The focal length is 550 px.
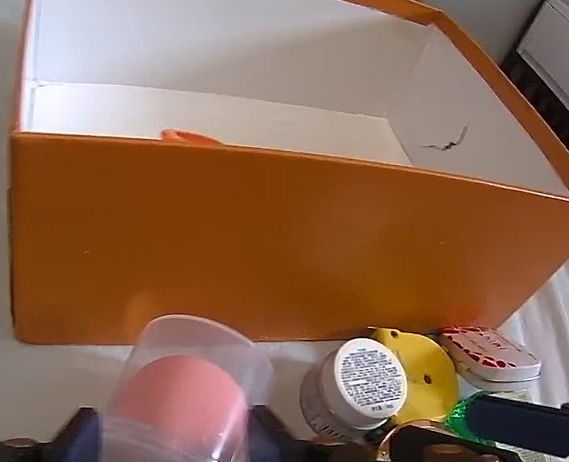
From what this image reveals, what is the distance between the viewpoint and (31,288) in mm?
193

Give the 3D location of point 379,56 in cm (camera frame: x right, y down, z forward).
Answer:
(7.9, -13.8, 41.8)

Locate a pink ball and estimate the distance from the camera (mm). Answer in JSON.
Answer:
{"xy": [182, 408], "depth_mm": 180}

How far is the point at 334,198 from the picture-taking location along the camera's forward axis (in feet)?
0.653

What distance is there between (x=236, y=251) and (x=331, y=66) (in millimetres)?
254

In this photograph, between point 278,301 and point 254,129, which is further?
point 254,129

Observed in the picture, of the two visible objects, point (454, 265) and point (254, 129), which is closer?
point (454, 265)

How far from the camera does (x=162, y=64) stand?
37.2cm

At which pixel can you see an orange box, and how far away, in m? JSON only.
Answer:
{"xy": [287, 233], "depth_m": 0.207}

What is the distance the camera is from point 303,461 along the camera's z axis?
106 mm

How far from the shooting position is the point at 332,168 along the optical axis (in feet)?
0.616

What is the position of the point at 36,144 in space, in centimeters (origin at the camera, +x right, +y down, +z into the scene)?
(-7.1, -2.7, 14.7)

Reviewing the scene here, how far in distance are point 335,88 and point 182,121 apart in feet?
0.444

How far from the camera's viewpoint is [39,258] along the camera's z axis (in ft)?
0.598

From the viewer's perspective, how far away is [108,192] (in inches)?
6.63

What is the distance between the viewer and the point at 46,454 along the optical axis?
97mm

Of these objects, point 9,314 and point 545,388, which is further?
point 545,388

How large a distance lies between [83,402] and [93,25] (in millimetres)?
246

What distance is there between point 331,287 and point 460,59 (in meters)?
0.235
